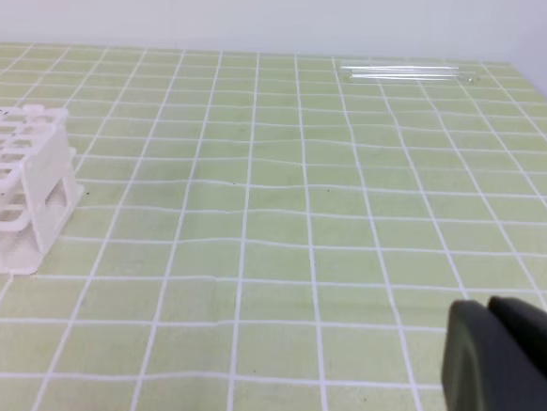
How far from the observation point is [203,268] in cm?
36.6

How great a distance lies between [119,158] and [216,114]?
0.123m

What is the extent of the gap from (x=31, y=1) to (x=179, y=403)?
613 mm

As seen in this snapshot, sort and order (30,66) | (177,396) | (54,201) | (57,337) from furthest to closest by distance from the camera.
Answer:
1. (30,66)
2. (54,201)
3. (57,337)
4. (177,396)

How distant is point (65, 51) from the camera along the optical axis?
707 mm

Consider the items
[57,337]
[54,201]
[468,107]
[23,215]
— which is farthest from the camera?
[468,107]

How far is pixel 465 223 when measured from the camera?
0.423 metres

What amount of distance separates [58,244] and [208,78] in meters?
0.328

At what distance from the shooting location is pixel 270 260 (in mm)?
376

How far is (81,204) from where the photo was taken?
0.423 metres

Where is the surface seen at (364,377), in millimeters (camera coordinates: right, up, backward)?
(47, -89, -295)

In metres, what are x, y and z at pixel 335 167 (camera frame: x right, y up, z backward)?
(0.052, 0.032, -0.488)

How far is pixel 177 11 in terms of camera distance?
71.8cm

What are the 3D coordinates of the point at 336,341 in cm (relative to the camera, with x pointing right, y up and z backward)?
(3.5, -7.6, -31.5)

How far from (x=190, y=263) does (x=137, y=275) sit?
3.4 centimetres

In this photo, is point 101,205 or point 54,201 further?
point 101,205

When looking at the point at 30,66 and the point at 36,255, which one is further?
the point at 30,66

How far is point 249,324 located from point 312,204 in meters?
0.139

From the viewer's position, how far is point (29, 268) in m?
0.356

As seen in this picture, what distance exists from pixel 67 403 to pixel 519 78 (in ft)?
2.048

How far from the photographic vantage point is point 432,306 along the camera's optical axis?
344mm

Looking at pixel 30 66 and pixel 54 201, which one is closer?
pixel 54 201

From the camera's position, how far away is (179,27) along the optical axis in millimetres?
728
